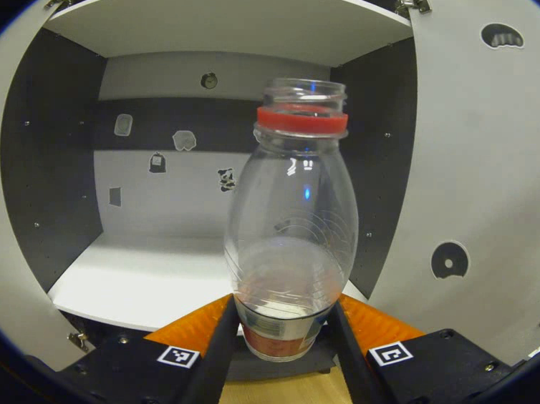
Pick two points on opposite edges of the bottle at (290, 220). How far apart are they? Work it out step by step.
Real size: about 4.9 cm
Endpoints: (228, 220), (357, 220)
Size in pixels = 357 - 228 = 129 px
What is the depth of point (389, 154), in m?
0.272
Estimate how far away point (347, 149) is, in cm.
38.1
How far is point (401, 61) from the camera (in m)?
0.228
